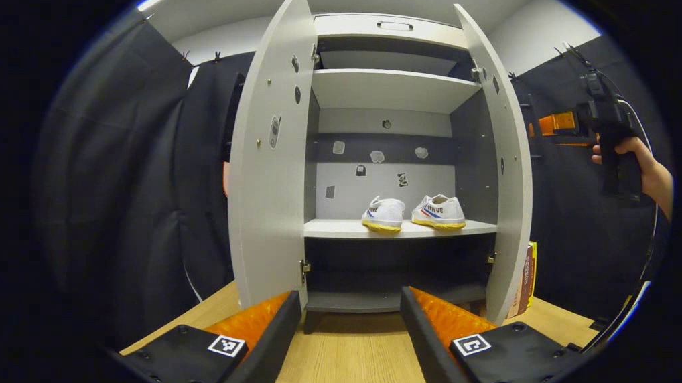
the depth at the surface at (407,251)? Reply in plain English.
The camera is separated from the surface at (407,251) by 69.8 centimetres.
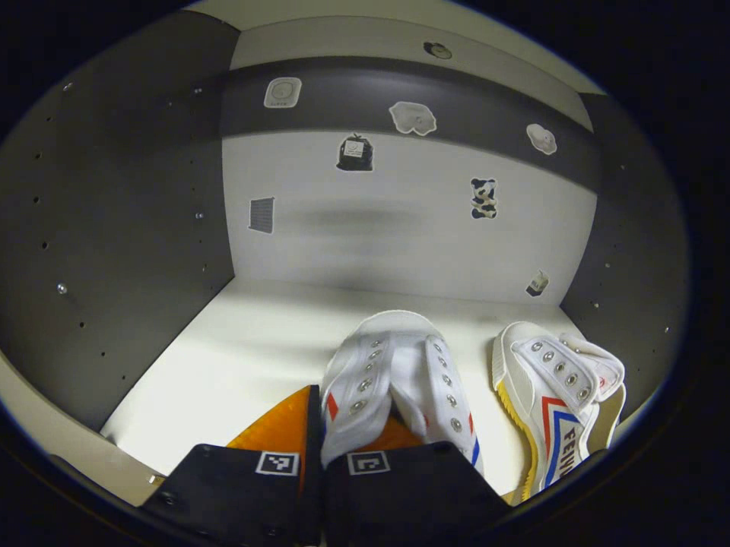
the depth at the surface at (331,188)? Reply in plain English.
The camera is separated from the surface at (331,188) by 23.7 centimetres.
